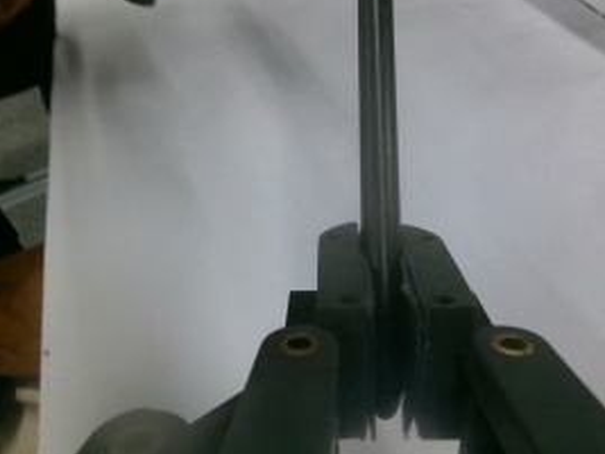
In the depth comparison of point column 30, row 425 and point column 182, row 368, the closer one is point column 182, row 368.
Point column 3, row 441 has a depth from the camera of 10.6 inches.
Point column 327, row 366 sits 2.5 inches from the camera.
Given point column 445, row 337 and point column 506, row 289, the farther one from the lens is point column 506, row 289.
